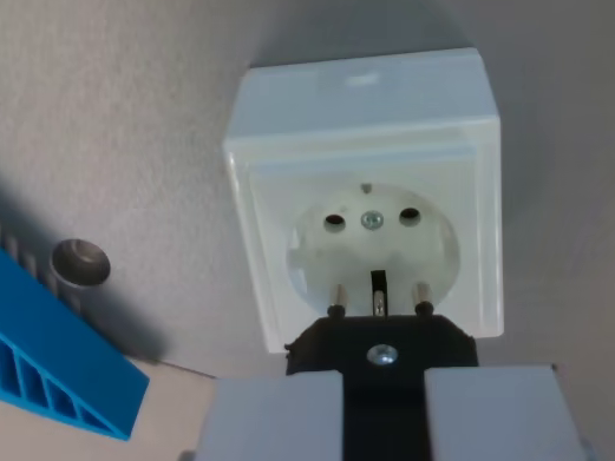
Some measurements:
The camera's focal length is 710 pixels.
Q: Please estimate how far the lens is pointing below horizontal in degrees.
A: 57°
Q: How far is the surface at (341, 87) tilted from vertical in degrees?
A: 2°
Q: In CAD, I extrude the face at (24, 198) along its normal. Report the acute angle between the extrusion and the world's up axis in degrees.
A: 0°
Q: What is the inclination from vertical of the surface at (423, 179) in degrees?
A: 87°
